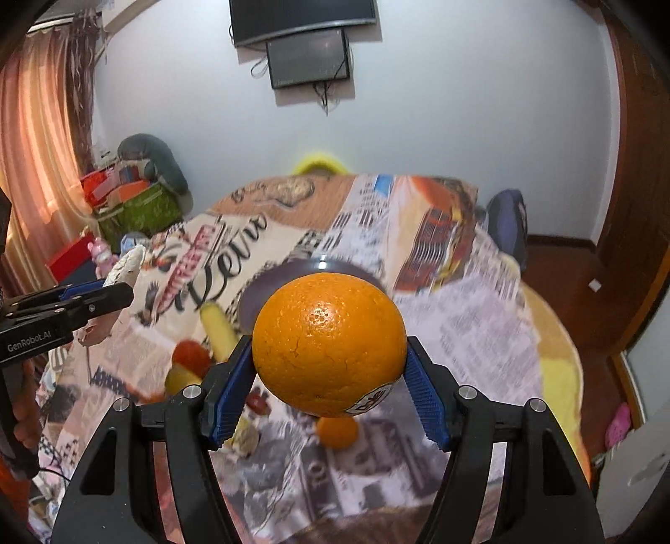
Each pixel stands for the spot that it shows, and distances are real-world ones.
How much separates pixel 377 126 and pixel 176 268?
1179mm

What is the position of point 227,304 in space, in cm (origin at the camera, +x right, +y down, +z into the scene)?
(-14.8, 4.0, 36.5)

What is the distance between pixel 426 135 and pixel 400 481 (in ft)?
4.613

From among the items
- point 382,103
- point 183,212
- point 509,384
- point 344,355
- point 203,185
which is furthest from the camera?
point 183,212

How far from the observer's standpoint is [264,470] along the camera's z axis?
175 mm

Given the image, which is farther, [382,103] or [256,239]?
[382,103]

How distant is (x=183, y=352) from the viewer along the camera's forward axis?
249 mm

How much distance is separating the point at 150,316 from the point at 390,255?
16.32 inches

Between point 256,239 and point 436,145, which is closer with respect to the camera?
point 256,239

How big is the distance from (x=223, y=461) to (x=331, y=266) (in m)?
0.300

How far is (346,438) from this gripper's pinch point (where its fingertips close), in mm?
117

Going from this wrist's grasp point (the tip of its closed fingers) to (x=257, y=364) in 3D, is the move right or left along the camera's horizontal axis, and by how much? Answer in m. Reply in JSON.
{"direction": "left", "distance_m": 0.029}

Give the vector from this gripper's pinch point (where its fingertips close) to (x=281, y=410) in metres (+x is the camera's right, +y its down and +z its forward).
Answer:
(-0.045, 0.093, 0.098)

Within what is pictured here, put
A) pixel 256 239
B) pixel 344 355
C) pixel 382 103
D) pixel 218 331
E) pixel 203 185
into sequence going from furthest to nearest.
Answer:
pixel 203 185 > pixel 382 103 > pixel 256 239 > pixel 218 331 > pixel 344 355

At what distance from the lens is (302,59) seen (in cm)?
90.8

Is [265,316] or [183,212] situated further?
[183,212]

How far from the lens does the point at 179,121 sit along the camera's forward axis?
3.945ft

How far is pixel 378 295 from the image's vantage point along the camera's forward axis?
4.00 inches

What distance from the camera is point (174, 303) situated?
1.174 feet

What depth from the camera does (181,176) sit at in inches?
53.33

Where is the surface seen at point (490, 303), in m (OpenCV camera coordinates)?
(0.224, 0.036, 0.303)

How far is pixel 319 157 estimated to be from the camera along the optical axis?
1.284m

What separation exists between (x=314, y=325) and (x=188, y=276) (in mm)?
419

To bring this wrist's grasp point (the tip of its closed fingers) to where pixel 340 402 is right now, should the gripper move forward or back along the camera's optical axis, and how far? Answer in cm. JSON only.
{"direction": "back", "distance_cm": 4.0}

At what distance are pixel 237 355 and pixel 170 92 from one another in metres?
1.803

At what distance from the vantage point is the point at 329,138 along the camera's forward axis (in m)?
1.230

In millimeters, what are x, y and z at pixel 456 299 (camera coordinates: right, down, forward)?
(176, 30, 320)
